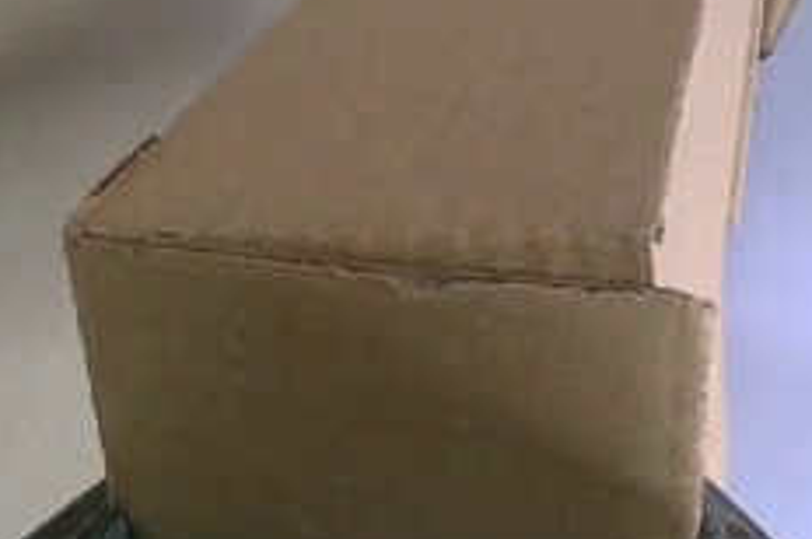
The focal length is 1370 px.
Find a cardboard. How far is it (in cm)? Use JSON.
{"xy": [393, 295], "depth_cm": 11.0}
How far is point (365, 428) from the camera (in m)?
0.117
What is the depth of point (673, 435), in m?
0.112
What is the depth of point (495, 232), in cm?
10.9
